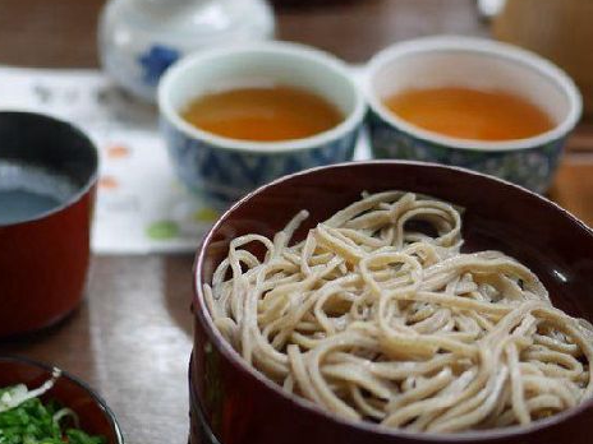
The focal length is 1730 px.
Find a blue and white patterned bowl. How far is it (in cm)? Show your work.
Pixel: (481, 75)
Opposite edges: (366, 83), (573, 126)
Span in pixels = sqrt((573 - 366)^2 + (126 - 83)^2) = 211 px
Physical span ≈ 9.3 cm
Distance from the camera = focal length * physical span / span in pixels = 1730 * 9.3 / 211 = 76.3 cm
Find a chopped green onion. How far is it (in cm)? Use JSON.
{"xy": [7, 435], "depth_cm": 61.2}
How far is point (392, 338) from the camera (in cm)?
55.5
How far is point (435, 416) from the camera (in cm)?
53.9
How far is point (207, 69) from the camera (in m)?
0.773
